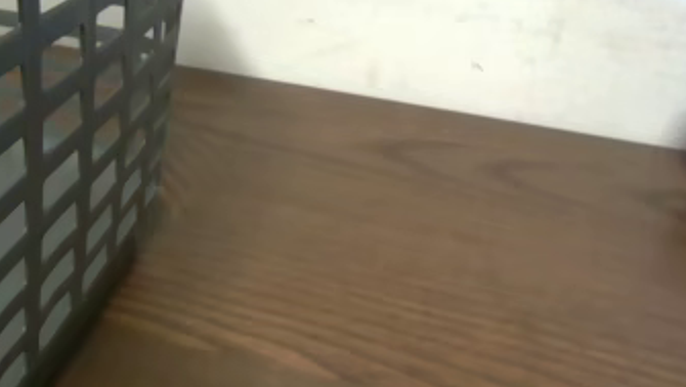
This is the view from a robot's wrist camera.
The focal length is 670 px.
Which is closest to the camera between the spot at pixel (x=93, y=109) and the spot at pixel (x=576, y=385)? the spot at pixel (x=93, y=109)
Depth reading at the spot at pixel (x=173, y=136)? around 0.496 m
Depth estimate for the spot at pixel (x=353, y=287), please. around 0.380 m
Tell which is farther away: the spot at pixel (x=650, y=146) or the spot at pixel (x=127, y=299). the spot at pixel (x=650, y=146)
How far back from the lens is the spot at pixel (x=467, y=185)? around 0.498 m
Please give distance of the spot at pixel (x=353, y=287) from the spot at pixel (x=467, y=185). around 0.156 m
